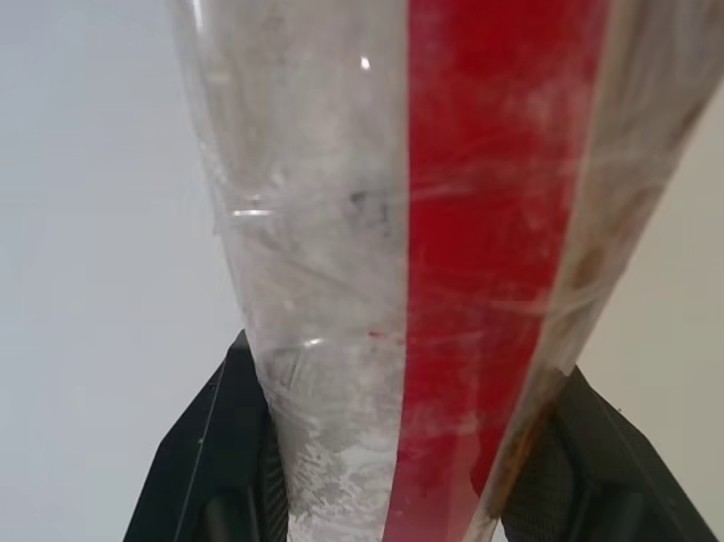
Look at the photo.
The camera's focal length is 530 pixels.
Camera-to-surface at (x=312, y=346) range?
0.064 m.

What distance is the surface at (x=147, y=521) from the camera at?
0.059 m.

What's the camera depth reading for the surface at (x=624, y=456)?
0.067 m.

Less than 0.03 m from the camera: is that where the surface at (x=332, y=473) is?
No.

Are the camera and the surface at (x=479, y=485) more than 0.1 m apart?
No.

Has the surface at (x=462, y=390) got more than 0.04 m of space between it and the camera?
Yes.

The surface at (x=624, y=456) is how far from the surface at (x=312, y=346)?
0.042 m.

